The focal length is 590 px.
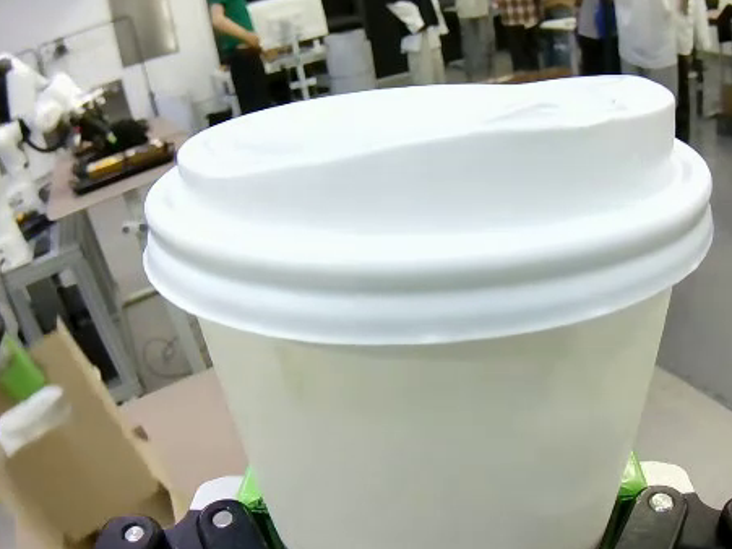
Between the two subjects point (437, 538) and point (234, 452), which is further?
point (234, 452)

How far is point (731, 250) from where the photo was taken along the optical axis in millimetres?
2421

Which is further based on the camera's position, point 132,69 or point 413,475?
point 132,69

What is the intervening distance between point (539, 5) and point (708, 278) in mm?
2884

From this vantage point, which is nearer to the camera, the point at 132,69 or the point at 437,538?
the point at 437,538

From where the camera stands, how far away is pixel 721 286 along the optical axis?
7.228 ft

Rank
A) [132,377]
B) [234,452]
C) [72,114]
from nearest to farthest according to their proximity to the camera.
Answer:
[234,452] → [72,114] → [132,377]

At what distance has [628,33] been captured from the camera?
2.655 metres

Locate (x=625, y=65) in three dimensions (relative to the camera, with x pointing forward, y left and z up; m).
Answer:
(2.828, -1.380, 1.125)

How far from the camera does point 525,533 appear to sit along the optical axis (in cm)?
8.3

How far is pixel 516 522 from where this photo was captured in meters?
0.081

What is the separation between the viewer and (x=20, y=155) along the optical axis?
8.051 ft

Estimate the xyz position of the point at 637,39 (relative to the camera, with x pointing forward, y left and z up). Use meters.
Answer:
(2.637, -1.369, 1.204)

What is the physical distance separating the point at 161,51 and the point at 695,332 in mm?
5587

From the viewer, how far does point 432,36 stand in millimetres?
4114

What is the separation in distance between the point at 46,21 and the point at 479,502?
637.9cm

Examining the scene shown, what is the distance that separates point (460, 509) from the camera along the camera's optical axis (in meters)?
0.078

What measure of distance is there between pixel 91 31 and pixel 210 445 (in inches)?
229.06

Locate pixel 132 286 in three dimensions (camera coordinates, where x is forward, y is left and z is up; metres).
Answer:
(3.030, 1.263, -0.067)

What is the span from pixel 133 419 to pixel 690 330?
78.18 inches

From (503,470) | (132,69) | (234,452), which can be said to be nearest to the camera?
(503,470)

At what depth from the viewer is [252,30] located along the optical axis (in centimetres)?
390.7

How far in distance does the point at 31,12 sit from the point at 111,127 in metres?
4.147
